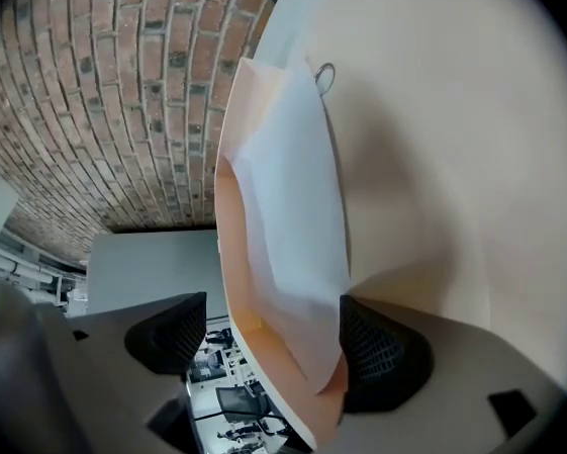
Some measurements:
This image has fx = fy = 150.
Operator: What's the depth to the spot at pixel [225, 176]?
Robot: That's 237 millimetres.
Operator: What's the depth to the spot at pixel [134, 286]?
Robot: That's 522 millimetres.
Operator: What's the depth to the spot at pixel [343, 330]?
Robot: That's 83 millimetres.
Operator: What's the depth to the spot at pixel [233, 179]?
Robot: That's 242 millimetres.
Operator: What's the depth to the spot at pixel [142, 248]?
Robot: That's 615 millimetres.
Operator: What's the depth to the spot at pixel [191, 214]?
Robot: That's 757 millimetres.
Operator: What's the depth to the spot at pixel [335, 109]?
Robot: Roughly 97 millimetres from the viewpoint.
